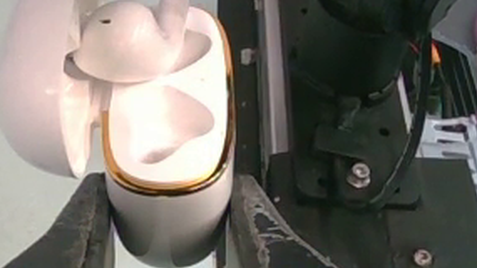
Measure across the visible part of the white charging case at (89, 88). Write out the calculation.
True span ≈ 4.2 cm
Edge pixels: (5, 42), (231, 167)
Span in the image = √((231 − 5)² + (167 − 42)²) = 258 px
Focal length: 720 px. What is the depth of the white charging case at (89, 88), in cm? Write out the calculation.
Depth = focal length × true span ÷ span in the image = 720 × 4.2 ÷ 258 = 11.7 cm
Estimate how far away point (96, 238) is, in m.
0.11
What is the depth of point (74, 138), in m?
0.12
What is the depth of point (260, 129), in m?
0.44
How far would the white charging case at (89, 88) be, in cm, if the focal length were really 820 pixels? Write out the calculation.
Depth = focal length × true span ÷ span in the image = 820 × 4.2 ÷ 258 = 13.3 cm
